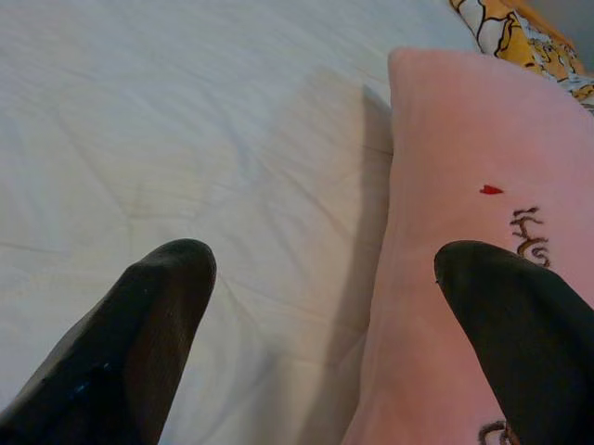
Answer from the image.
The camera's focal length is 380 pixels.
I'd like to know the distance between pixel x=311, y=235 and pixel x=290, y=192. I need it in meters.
0.035 m
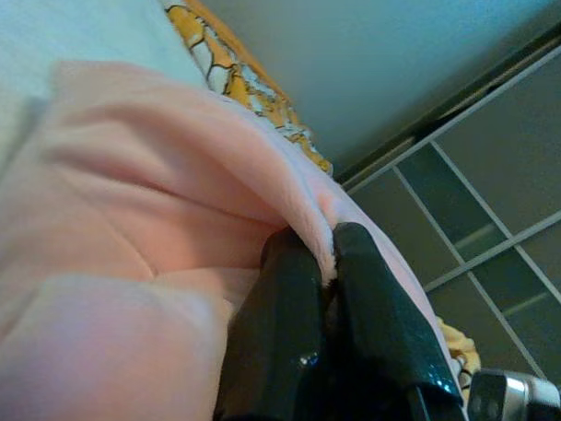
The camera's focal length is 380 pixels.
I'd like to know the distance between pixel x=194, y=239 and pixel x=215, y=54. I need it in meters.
0.785 m
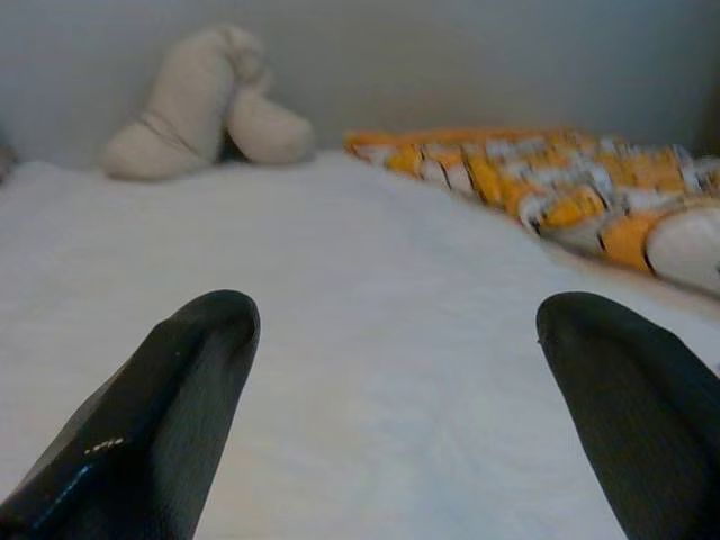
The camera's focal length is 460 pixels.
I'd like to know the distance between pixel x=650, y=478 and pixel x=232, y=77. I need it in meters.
1.087 m
